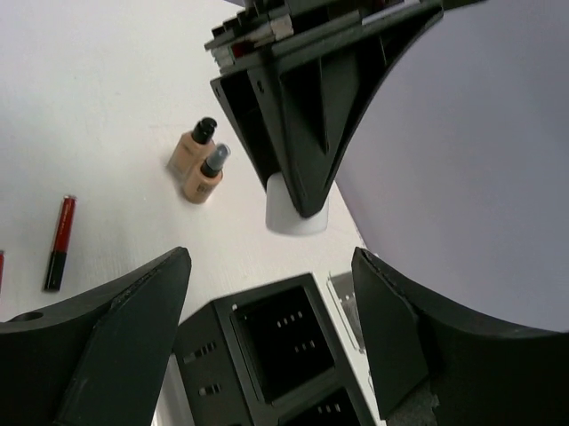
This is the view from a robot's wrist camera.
Distance of the tan bottle at (202, 179) from the lens? No need to be exact. Tell me briefly.
The tan bottle at (202, 179) is at a depth of 17 in.
the depth at the white cylinder? No need to be exact. Tell me briefly.
The distance from the camera to the white cylinder is 7 in.
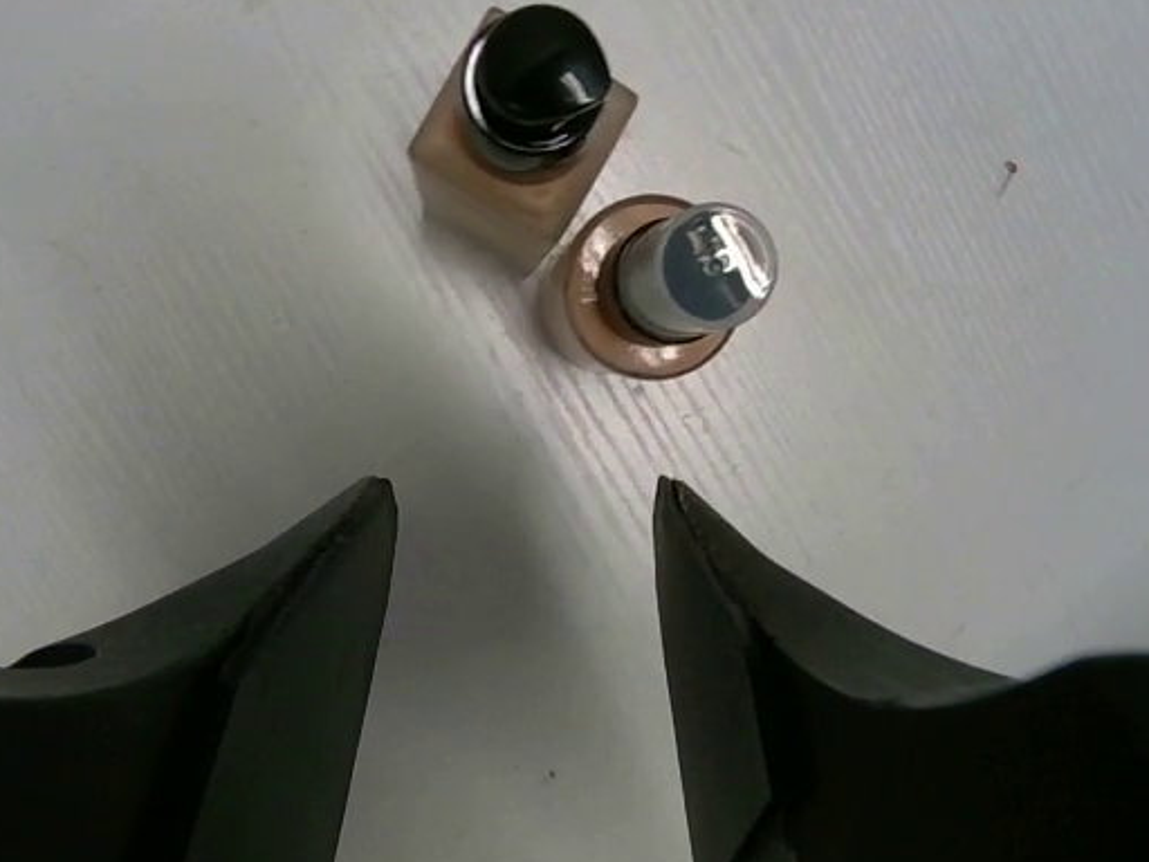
Distance of the black cap from the lens? No need to be exact. Tell me briefly.
The black cap is at a depth of 5 in.
the depth at the square tan bottle at (526, 120)? No need to be exact. Tell me briefly.
The distance from the camera to the square tan bottle at (526, 120) is 5 in.
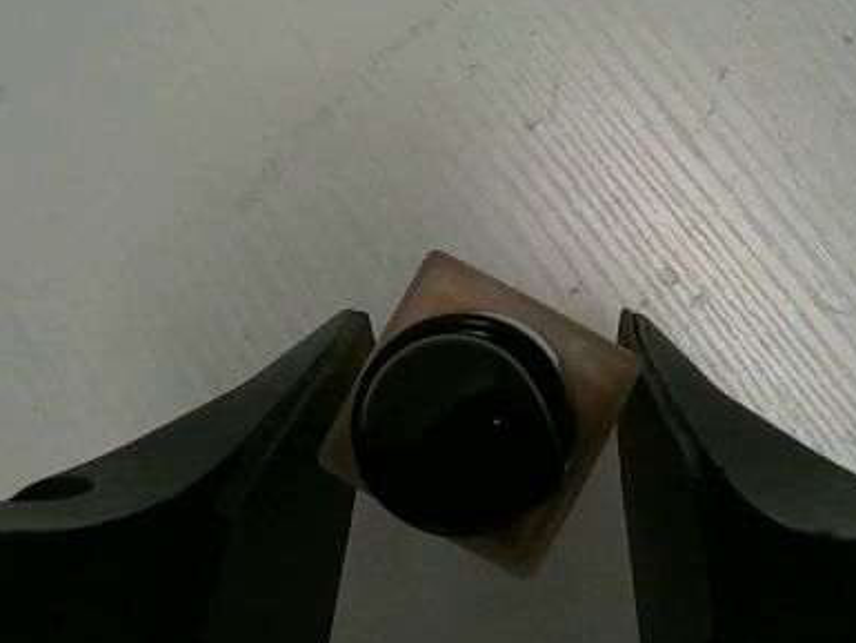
Distance of the round dark cap from the lens? No need to be exact. Tell me briefly.
The round dark cap is at a depth of 4 in.
